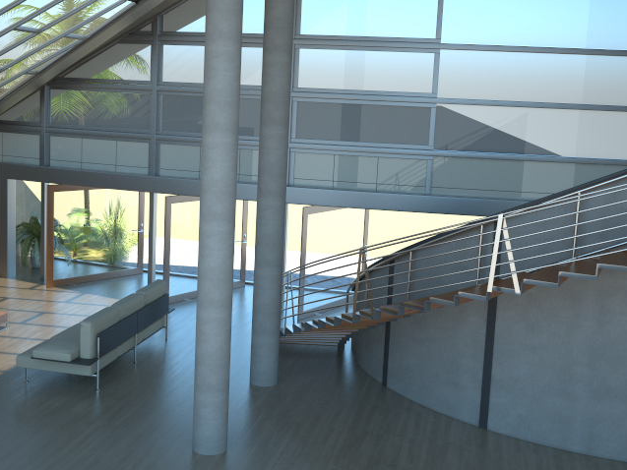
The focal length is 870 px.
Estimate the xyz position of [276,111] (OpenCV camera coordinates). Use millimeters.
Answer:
(-477, -1573, 11058)

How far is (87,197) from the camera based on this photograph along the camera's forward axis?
16.8 meters

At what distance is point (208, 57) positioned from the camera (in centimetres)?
877

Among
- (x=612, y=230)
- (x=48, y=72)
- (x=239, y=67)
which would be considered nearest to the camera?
(x=239, y=67)

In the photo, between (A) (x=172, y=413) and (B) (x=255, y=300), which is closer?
(A) (x=172, y=413)

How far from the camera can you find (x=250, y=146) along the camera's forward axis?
50.3 feet

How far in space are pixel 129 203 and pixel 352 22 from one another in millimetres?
6055

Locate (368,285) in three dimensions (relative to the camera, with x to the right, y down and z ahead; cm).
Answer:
(63, 58, 1004)

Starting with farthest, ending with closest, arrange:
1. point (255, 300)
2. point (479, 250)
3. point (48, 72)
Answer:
point (48, 72) > point (255, 300) > point (479, 250)

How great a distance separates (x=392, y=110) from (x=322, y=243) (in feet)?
8.58

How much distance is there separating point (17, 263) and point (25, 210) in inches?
56.4

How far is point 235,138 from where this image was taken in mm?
8948

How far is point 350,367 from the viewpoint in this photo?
12.7 m

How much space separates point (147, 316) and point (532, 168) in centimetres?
682

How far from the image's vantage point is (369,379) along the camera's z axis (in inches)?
480

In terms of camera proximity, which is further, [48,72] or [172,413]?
[48,72]

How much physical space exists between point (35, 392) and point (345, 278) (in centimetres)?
684

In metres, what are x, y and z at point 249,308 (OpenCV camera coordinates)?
(-1.16, 1.32, 15.74)

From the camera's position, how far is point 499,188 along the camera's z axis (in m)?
14.8

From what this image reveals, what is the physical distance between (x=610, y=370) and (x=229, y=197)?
4.61m

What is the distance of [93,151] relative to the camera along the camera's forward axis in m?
16.2

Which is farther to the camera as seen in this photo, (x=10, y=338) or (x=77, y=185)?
(x=77, y=185)

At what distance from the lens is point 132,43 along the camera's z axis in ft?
51.4
